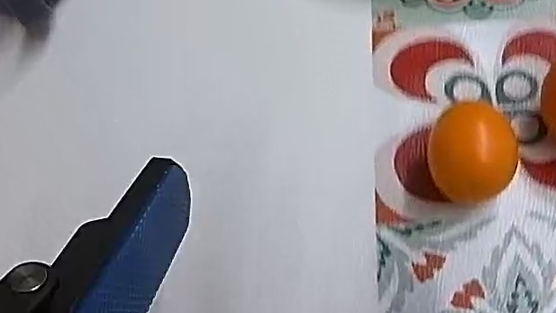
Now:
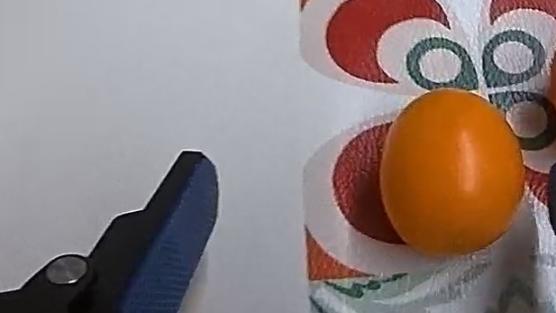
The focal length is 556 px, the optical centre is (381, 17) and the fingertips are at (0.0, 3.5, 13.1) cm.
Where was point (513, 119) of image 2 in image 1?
[515, 126]
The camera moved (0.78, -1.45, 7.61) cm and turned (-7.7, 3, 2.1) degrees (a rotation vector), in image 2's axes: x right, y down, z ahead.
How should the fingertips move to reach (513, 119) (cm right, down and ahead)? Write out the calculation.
Match in image 1: (515, 126)
Lens distortion: small
With the camera's turn undone = (515, 126) rotated by (7.7, -3, -2.1) degrees = (485, 45)
Disparity in y = 45 - 119 = -74 px
Pixels from centre = 45 - 17 = 28 px
Depth = (focal length * move down - pixels from centre * move ahead) / disparity = (556 * (-1.45) - 28 * 7.61) / (-74) = (-806.2 - 213.08) / (-74) = -1019.28 / (-74) = 13.8 cm
Right of the camera = (x - centre x) * depth / focal length = (513 - 381) * 13.8 / 556 = 3.3 cm
Down from the camera = (y - centre y) * depth / focal length = (119 - 17) * 13.8 / 556 = 2.5 cm
Offset = (right, down, depth) - fingertips = (3.3, 2.5, 13.8) - (0.0, 3.5, 13.1) = (3.3, -1.0, 0.7) cm
Between the fingers? maybe
